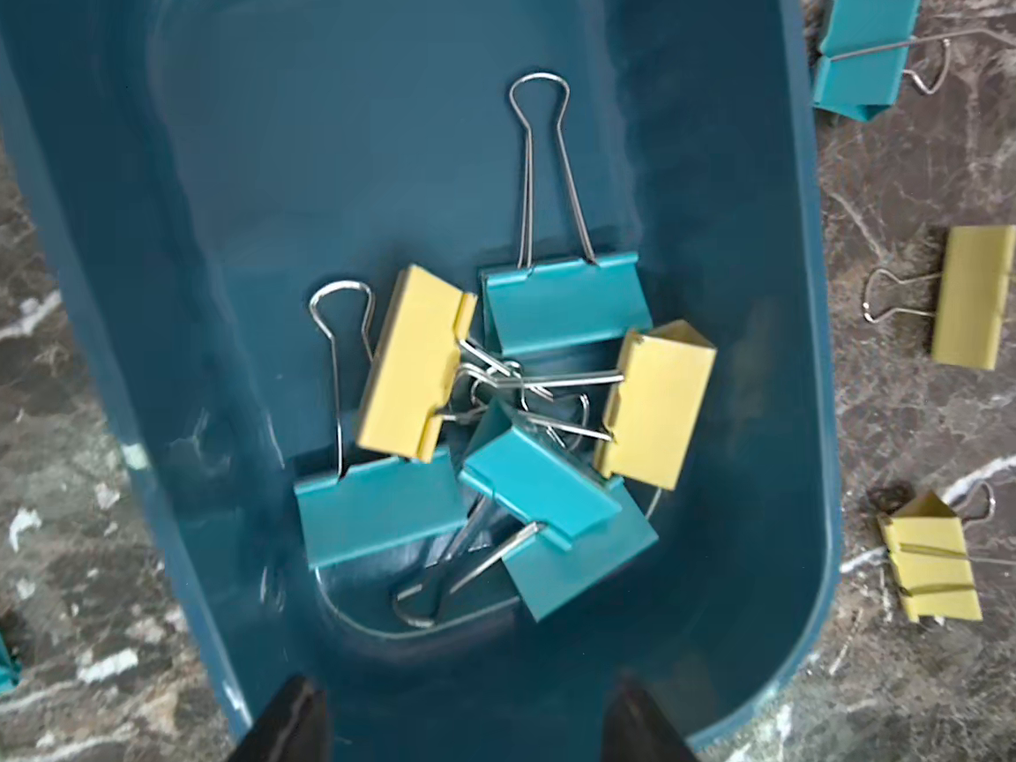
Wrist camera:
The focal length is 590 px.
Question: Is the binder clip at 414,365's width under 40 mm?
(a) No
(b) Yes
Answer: b

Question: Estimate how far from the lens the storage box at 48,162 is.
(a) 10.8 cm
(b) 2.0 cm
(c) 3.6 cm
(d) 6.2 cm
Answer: a

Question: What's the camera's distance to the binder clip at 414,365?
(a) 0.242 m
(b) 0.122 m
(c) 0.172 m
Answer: c

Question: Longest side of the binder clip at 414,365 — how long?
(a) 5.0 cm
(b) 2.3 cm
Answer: a

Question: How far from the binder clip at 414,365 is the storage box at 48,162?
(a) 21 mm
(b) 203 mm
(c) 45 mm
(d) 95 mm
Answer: d

